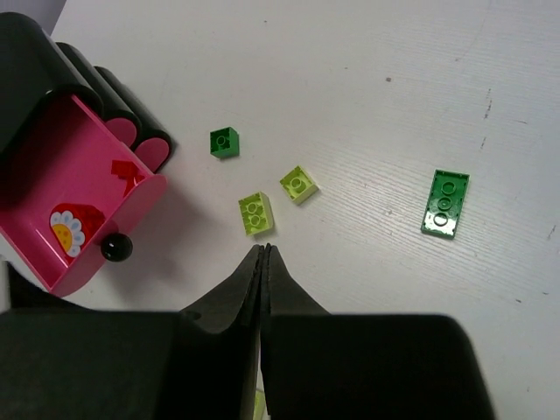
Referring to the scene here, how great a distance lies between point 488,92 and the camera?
35.2 centimetres

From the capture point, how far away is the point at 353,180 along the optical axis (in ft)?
1.283

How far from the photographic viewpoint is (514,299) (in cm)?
31.0

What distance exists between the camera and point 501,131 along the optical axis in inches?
13.39

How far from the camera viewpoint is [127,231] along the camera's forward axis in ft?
1.250

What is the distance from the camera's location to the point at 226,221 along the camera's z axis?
0.447 m

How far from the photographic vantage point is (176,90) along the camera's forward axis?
529 millimetres

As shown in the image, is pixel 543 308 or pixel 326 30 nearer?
pixel 543 308

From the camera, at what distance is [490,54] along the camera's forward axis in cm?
35.8

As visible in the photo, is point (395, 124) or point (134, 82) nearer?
point (395, 124)

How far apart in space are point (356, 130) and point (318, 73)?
0.098 metres

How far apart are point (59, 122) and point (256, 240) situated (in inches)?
10.30

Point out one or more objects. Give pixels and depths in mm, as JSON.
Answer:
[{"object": "drawer", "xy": [86, 157], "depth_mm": 382}, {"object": "small dark green brick", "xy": [225, 143], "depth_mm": 447}]

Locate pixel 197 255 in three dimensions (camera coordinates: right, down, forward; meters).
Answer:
(-0.110, 0.053, 0.455)

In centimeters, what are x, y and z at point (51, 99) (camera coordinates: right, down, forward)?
(-23.5, -11.9, 34.8)

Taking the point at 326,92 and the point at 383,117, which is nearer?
the point at 383,117

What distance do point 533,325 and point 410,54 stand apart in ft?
1.007

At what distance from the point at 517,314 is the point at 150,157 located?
0.464 metres
